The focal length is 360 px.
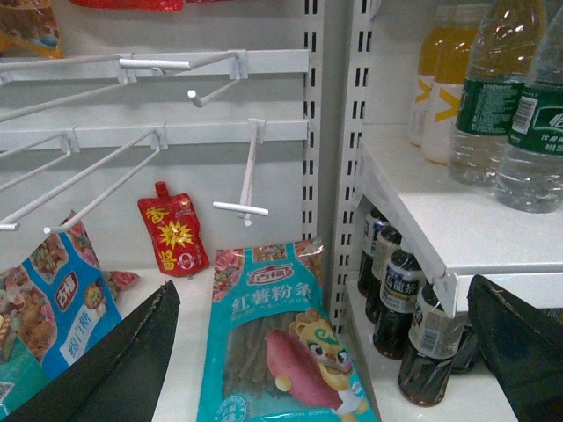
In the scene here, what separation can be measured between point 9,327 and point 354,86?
51.3 centimetres

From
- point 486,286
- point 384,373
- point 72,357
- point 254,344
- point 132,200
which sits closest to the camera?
point 486,286

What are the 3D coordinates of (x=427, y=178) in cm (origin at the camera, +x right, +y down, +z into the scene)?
(16.6, -5.1, 42.5)

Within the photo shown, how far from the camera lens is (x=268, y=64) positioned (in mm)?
484

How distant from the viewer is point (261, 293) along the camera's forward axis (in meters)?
0.547

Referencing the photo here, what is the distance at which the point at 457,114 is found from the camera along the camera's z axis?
39.5 centimetres

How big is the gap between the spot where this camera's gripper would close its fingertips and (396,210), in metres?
0.317

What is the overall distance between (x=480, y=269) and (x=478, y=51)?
0.225 meters

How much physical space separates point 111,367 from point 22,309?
329 millimetres

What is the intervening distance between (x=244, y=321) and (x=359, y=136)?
344 mm

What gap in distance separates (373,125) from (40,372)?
1.744 ft

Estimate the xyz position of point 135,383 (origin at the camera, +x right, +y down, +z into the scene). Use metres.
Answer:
(-0.033, 0.035, 0.076)

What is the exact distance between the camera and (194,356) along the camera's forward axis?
1.621 feet

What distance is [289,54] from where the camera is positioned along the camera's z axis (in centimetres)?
48.2

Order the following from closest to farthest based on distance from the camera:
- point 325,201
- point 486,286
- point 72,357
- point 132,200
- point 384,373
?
point 486,286, point 72,357, point 384,373, point 132,200, point 325,201

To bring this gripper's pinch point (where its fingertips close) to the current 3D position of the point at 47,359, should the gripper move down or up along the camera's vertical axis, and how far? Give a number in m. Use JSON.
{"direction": "down", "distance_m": 0.110}

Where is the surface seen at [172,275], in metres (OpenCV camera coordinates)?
(-0.213, 0.101, 0.643)

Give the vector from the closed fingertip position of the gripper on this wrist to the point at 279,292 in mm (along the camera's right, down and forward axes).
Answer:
(-25, 87, 440)

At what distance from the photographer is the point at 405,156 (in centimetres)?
49.4

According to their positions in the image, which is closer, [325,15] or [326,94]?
[325,15]

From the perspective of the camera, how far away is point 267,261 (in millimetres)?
626

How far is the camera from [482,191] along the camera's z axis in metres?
0.393

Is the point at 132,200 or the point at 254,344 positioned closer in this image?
the point at 254,344

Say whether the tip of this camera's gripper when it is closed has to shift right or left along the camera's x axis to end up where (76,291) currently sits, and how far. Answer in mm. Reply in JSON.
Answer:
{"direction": "left", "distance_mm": 245}

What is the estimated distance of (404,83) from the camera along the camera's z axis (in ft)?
1.762

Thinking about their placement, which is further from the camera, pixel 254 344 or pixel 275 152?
pixel 275 152

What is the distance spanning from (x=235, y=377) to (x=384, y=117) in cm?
44.2
